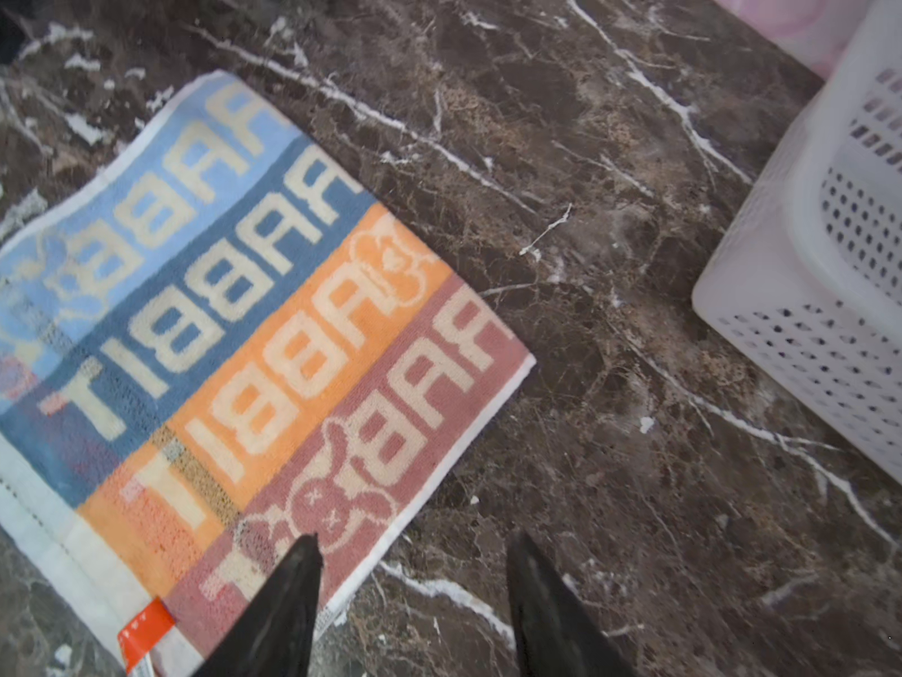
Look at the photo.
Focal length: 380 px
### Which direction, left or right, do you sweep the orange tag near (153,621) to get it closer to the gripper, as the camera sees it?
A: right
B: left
A

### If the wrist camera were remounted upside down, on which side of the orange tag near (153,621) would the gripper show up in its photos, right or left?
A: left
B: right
A

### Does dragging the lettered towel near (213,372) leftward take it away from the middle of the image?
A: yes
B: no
A

